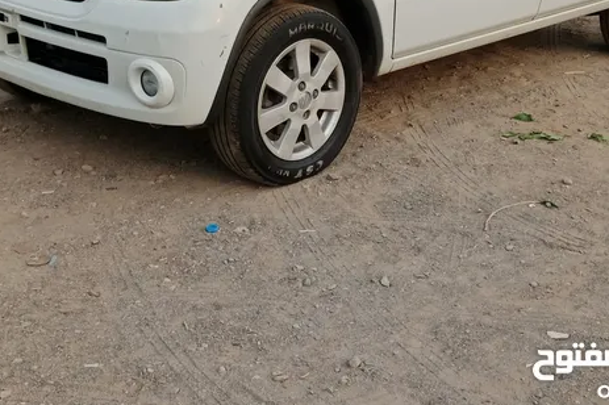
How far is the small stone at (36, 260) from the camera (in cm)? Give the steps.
Edge pixels: (25, 263), (51, 260)
Physical size ~ 9.7 cm
Apparent size = sqrt((51 - 25)**2 + (263 - 260)**2) = 26 px
Focal length ~ 1210 px
Distance = focal length * physical size / apparent size = 1210 * 9.7 / 26 = 451.4 cm
